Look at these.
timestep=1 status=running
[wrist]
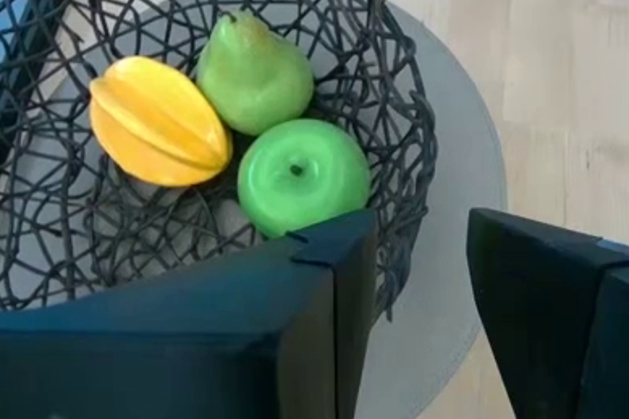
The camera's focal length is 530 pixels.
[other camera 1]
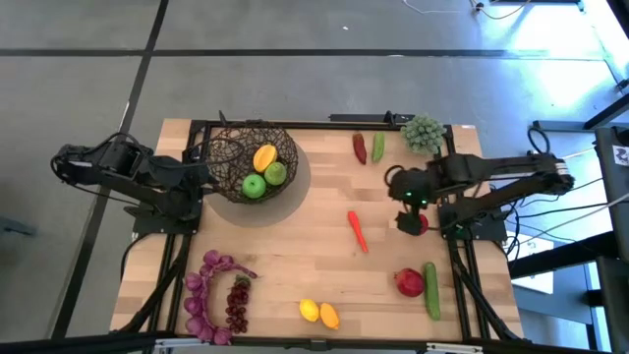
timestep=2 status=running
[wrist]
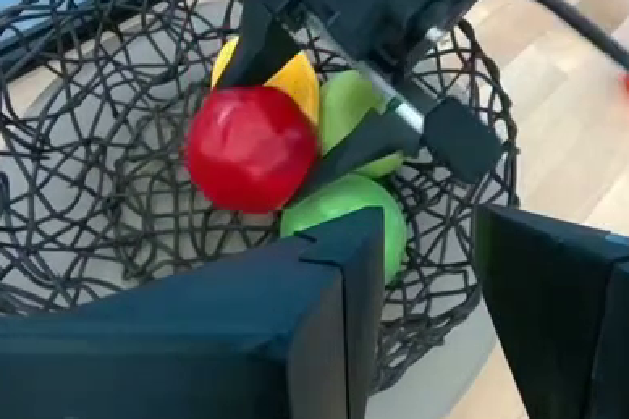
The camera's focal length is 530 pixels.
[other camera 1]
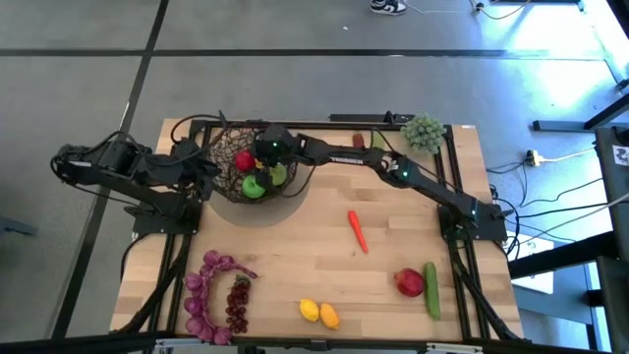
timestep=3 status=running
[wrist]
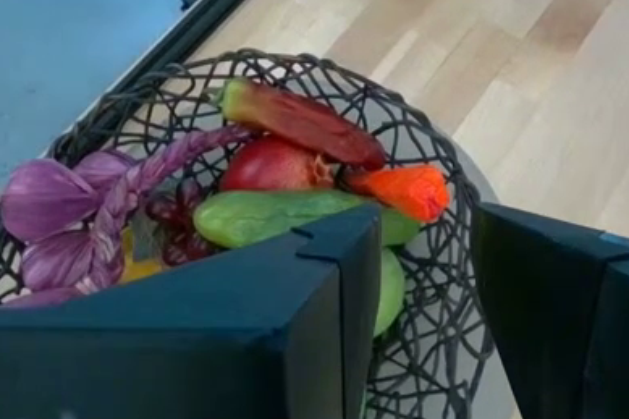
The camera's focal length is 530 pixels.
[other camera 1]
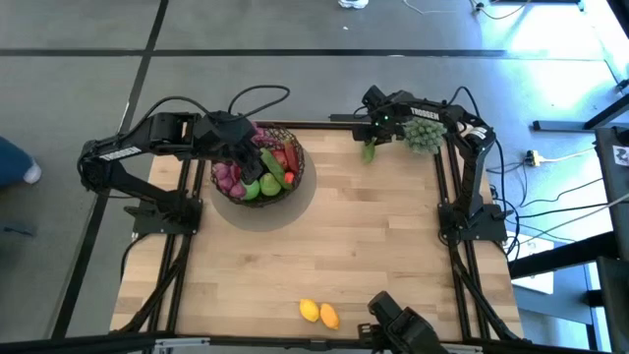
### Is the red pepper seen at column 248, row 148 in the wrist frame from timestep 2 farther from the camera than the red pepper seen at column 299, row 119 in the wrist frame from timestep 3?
no

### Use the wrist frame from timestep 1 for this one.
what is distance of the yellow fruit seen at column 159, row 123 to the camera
~33.7 cm

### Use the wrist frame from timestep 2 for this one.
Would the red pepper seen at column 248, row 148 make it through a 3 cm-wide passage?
no

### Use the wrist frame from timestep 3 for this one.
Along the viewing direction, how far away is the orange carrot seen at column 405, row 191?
~33.2 cm

